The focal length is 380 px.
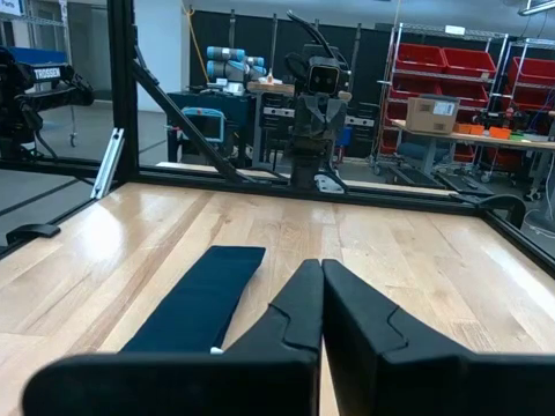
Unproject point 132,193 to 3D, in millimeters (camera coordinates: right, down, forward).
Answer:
(-268, -27, 701)

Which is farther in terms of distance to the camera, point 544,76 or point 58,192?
point 544,76

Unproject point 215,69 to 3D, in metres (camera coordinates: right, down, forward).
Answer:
(-0.423, -0.951, 2.590)

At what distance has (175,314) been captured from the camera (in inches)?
14.22

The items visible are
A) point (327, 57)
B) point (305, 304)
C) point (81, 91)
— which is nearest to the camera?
point (305, 304)

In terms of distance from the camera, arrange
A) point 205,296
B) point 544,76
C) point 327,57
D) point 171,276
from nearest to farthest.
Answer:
point 205,296 < point 171,276 < point 327,57 < point 544,76

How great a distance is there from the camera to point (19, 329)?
341 millimetres

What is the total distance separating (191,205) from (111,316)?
32.4cm

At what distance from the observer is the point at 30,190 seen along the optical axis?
9.387ft

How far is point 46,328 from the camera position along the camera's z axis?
0.346m

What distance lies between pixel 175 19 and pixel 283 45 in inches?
55.18

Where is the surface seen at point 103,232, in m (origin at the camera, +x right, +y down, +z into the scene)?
(-0.247, 0.035, 0.540)

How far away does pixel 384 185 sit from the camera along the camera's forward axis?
854mm

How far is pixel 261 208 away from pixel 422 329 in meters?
0.622

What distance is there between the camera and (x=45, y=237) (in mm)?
510

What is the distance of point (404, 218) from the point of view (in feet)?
2.273

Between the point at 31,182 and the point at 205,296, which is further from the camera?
the point at 31,182

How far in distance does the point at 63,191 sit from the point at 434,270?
307.6 cm

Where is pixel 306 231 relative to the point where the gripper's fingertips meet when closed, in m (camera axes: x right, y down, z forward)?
(0.034, 0.019, 0.495)

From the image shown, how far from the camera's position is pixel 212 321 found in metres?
0.358

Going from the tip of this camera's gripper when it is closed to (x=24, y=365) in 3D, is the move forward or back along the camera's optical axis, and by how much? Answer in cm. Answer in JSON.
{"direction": "forward", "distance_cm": 19.5}

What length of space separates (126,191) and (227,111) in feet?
6.240

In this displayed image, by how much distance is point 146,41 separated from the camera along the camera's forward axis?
449.8cm

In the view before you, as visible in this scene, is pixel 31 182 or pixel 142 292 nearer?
pixel 142 292

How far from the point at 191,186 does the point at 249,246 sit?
0.276 m

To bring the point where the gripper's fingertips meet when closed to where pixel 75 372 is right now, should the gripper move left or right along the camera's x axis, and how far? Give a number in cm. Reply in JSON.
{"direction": "left", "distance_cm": 3.2}

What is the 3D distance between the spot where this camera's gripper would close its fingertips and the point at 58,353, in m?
0.308
